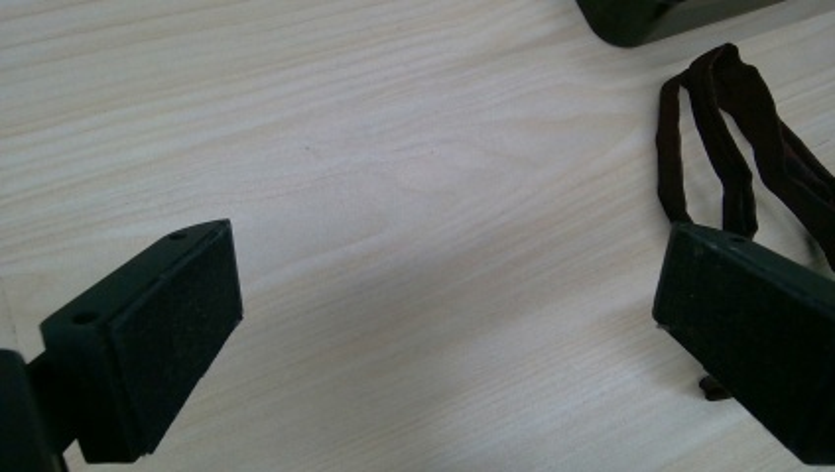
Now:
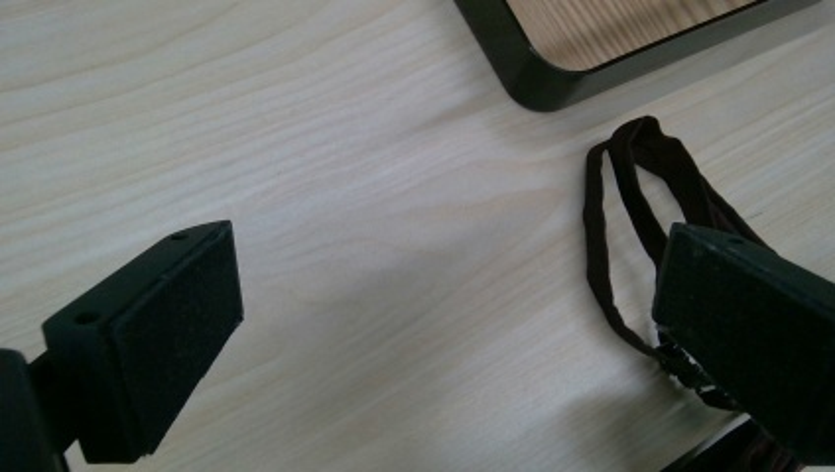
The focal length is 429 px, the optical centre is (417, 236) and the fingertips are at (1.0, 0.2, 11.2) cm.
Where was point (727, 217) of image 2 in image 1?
[796, 151]
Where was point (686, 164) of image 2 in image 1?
[761, 97]
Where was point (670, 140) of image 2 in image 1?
[747, 68]
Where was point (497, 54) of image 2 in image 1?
out of view
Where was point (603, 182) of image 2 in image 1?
[680, 108]
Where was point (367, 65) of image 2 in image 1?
out of view
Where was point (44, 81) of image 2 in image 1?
out of view
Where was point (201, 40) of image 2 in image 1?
out of view
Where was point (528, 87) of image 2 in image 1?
[612, 24]
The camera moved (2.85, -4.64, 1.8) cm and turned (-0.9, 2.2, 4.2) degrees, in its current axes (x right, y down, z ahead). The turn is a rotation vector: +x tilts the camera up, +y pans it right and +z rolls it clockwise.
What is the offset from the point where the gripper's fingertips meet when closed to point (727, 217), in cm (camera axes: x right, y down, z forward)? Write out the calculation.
Same point in image 1: (796, 151)
Lens distortion: small
Without the rotation = (796, 151) rotated by (0.9, -2.2, -4.2) degrees = (762, 121)
Parallax in y = 121 − 217 = -96 px
Pixels from centre = 121 − 236 = -115 px
Depth = (focal length × move down − pixels from centre × move ahead) ÷ parallax = (429 × (-4.64) − (-115) × 1.8) ÷ (-96) = (-1990.56 − (-207)) ÷ (-96) = -1783.56 ÷ (-96) = 18.6 cm
Right of the camera = (x − centre x) × depth ÷ focal length = (727 − 417) × 18.6 ÷ 429 = 13.4 cm
Down from the camera = (y − centre y) × depth ÷ focal length = (217 − 236) × 18.6 ÷ 429 = -0.8 cm
Offset = (right, down, depth) − fingertips = (13.4, -0.8, 18.6) − (1.0, 0.2, 11.2) = (12.4, -1.0, 7.4) cm
Would the fingertips close on that exact spot? no
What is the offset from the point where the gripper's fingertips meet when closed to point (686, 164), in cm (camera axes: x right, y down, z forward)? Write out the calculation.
Same point in image 1: (761, 97)
Lens distortion: small
Without the rotation = (761, 97) rotated by (0.9, -2.2, -4.2) degrees = (726, 70)
Parallax in y = 70 − 164 = -94 px
Pixels from centre = 70 − 236 = -166 px
Depth = (focal length × move down − pixels from centre × move ahead) ÷ parallax = (429 × (-4.64) − (-166) × 1.8) ÷ (-94) = (-1990.56 − (-298.8)) ÷ (-94) = -1691.76 ÷ (-94) = 18.0 cm
Right of the camera = (x − centre x) × depth ÷ focal length = (686 − 417) × 18.0 ÷ 429 = 11.3 cm
Down from the camera = (y − centre y) × depth ÷ focal length = (164 − 236) × 18.0 ÷ 429 = -3.0 cm
Offset = (right, down, depth) − fingertips = (11.3, -3.0, 18.0) − (1.0, 0.2, 11.2) = (10.3, -3.2, 6.8) cm
Would the fingertips close on that exact spot? no
